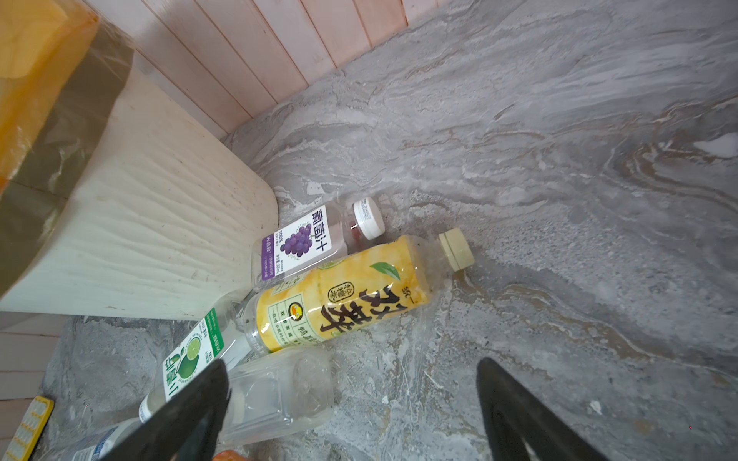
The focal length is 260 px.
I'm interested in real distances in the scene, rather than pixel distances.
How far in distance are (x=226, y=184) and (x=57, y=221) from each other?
13.8 cm

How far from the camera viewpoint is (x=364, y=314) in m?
0.210

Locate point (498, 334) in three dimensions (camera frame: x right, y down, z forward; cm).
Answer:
(11.6, 7.9, 20.1)

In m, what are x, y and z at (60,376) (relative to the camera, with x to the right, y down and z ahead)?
(-0.569, 0.277, 0.505)

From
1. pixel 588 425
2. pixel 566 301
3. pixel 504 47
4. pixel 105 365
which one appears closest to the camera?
pixel 588 425

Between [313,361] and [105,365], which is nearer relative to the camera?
[313,361]

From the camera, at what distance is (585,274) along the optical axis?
0.189 metres

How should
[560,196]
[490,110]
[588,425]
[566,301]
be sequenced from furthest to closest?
[490,110]
[560,196]
[566,301]
[588,425]

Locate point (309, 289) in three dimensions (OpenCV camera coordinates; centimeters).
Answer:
(-3.6, 5.1, 22.5)

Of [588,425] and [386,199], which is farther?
[386,199]

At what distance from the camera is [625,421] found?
0.156 metres

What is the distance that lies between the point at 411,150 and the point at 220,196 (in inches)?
8.71

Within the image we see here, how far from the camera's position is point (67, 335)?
1.822ft

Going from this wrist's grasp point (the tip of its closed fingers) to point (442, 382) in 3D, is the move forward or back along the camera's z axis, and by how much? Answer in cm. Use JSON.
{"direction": "forward", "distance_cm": 11.2}

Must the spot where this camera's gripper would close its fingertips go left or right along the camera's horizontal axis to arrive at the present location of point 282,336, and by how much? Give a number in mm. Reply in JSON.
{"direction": "left", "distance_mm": 60}

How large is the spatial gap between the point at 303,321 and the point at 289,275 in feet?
0.207

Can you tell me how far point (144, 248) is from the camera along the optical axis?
0.227 m

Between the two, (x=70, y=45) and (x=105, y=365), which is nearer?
(x=70, y=45)

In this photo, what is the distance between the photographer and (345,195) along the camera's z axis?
1.075ft

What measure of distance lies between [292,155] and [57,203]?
0.906 feet

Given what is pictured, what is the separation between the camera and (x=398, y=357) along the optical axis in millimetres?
229

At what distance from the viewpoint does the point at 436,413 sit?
0.659 ft

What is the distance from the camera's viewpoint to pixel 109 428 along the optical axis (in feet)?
0.978

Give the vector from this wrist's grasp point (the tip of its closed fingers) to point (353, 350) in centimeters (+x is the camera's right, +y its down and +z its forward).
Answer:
(0.3, 6.3, 15.6)

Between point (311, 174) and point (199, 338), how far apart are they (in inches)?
9.31

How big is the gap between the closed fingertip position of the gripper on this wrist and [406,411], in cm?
15.6

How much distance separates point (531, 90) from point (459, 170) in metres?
0.105
